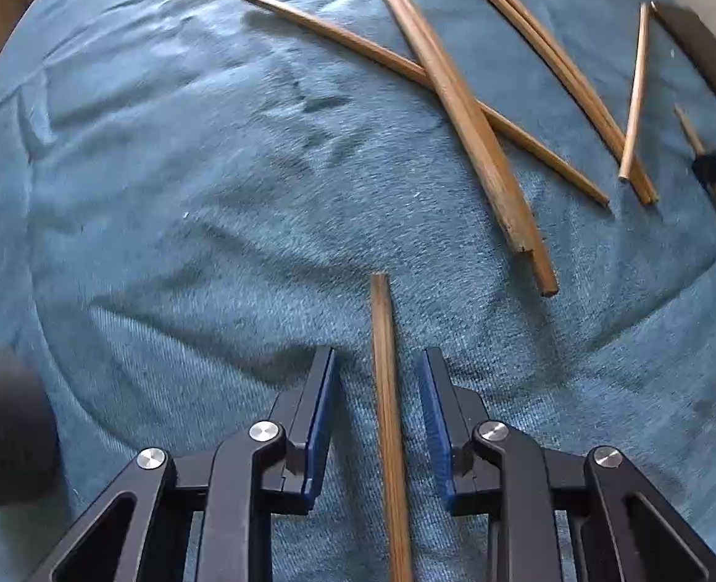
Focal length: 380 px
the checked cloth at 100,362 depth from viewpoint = no checked cloth visible
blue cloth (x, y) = 186,169
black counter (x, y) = not visible
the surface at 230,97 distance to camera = 16.0 centimetres
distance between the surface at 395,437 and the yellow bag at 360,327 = no yellow bag in this image
